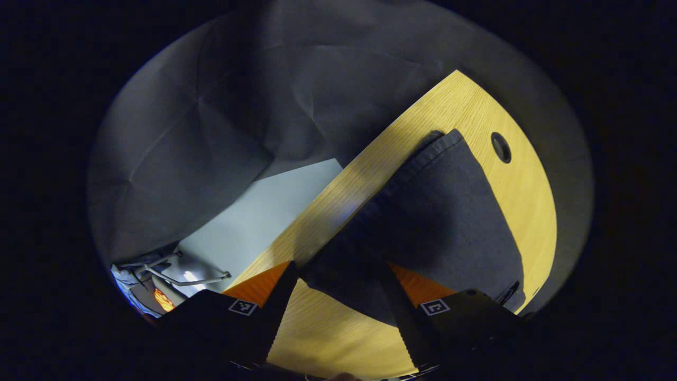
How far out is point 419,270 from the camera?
14.5 centimetres

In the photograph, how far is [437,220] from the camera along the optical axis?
14.4cm

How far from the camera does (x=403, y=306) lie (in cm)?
7.7

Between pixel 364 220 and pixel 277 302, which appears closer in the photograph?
pixel 277 302

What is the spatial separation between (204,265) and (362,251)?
1017mm

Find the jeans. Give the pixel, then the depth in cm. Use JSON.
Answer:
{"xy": [439, 222], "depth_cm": 14.4}

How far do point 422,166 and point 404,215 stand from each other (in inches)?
2.16

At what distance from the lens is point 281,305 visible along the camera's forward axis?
0.311ft

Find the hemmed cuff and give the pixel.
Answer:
(429,150)

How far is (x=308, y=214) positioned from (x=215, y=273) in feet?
3.146

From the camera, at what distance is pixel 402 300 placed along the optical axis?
0.270 feet

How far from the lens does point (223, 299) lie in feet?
0.205

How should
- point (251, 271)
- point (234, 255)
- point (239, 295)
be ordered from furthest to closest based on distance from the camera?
point (234, 255) → point (251, 271) → point (239, 295)

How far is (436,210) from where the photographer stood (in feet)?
0.475

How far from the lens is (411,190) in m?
0.146

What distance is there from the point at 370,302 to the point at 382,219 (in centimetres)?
10.2

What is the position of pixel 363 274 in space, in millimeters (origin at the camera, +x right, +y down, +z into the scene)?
(24, 88, 145)

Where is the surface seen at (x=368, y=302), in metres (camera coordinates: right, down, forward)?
(0.031, 0.128, 0.139)

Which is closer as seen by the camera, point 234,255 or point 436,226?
point 436,226
